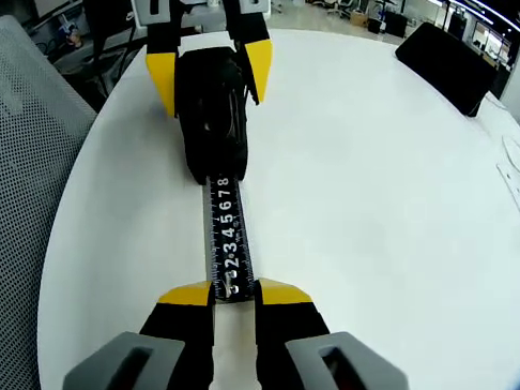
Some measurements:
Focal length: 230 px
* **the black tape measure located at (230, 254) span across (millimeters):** 23
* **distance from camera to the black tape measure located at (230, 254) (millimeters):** 130
